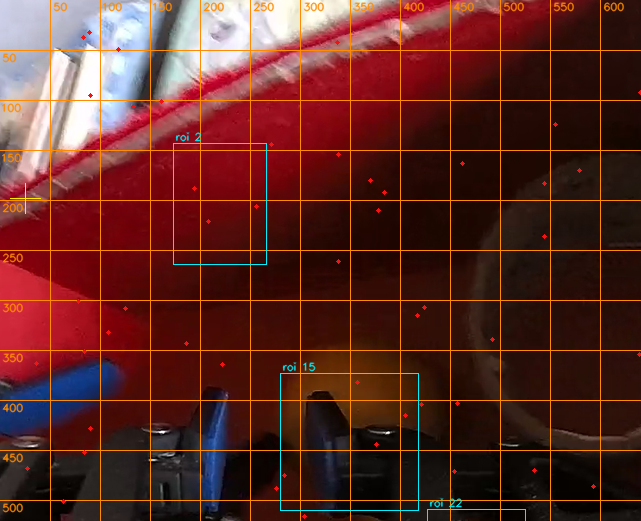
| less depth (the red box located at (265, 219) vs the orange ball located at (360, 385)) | orange ball |
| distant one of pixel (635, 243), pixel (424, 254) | pixel (424, 254) |
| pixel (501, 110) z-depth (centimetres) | 14.1 |
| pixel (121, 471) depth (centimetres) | 7.8 |
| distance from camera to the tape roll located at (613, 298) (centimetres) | 19.2 |
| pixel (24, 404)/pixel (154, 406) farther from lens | pixel (154, 406) |
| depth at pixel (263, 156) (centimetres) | 16.5 |
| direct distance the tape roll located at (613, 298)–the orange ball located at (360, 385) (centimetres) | 9.8 |
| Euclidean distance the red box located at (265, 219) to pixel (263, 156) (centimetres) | 3.9 |
